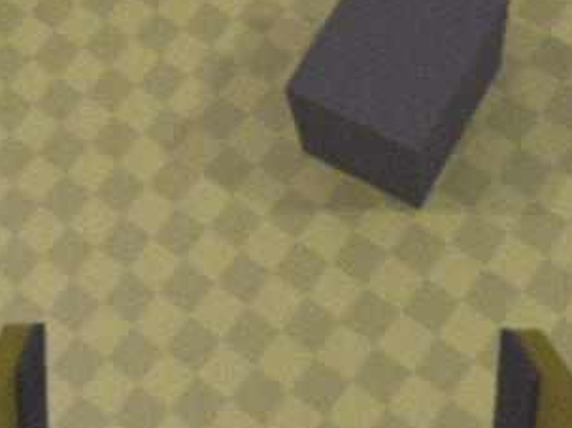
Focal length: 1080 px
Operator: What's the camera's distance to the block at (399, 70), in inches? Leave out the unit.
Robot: 9.5
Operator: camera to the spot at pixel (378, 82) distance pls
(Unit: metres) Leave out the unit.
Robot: 0.241
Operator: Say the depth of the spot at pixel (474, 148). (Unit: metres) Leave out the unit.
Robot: 0.276
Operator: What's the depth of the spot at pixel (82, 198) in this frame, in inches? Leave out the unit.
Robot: 11.2
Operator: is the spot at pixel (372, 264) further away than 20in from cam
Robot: no
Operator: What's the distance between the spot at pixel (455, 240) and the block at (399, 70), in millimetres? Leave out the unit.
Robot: 50
